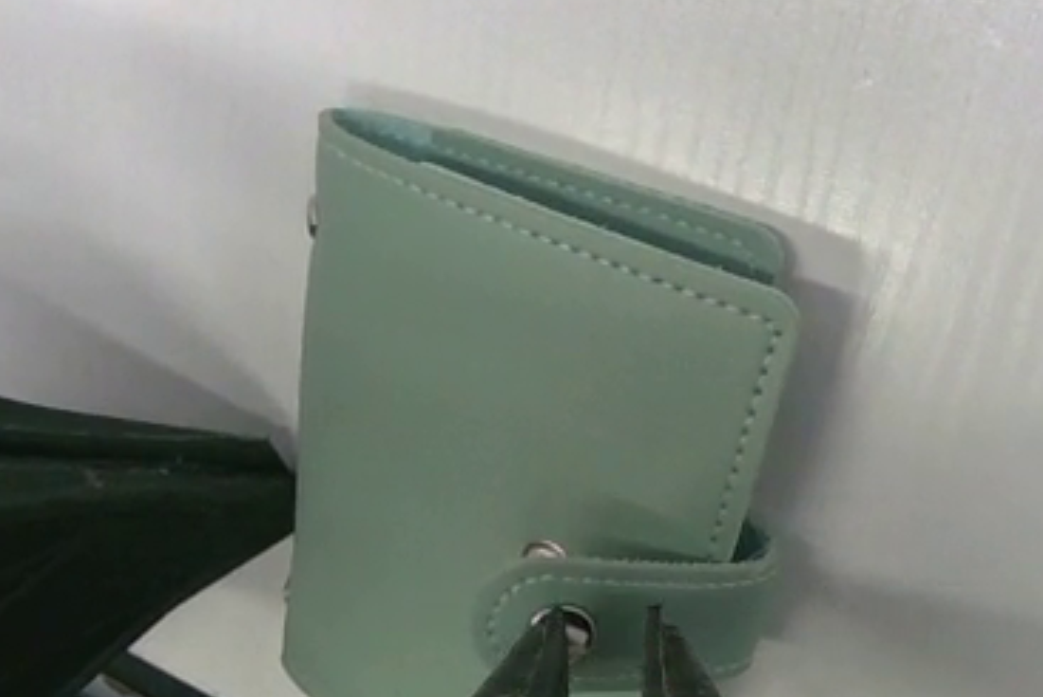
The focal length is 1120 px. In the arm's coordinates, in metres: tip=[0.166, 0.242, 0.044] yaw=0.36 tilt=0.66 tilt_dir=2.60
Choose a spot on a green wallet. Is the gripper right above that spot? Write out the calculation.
Green wallet: pixel (549, 345)
Spot straight below the gripper: (621, 633)
Gap right in the picture ~ -0.014 m
Gap up in the picture ~ 0.037 m
Picture right, in the arm's axes = (cos(yaw), sin(yaw)) = (cos(0.36), sin(0.36)) = (0.936, 0.352)
Picture up, in the arm's axes = (-sin(yaw), cos(yaw)) = (-0.352, 0.936)
Move = gap right * picture right + gap up * picture up = -0.014 * (0.936, 0.352) + 0.037 * (-0.352, 0.936) = (-0.026, 0.030) m
Target = tip + move = (0.166, 0.242) + (-0.026, 0.030) = (0.140, 0.272) m
Length of the move = sqrt((-0.026)**2 + 0.030**2) = 0.040 m
Lined up (within 0.02 m)? 0.040 >= 0.02, so no
